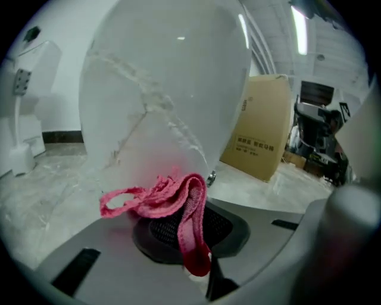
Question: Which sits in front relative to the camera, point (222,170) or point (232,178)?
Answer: point (232,178)

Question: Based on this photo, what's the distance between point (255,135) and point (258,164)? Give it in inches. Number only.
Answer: 6.8

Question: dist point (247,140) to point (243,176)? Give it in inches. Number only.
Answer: 8.7

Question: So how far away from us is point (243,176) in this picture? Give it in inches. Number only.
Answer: 17.8

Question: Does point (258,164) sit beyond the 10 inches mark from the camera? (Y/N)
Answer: Y.

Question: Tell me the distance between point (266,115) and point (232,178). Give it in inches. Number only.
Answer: 16.3

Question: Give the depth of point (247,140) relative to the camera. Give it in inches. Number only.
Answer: 19.7

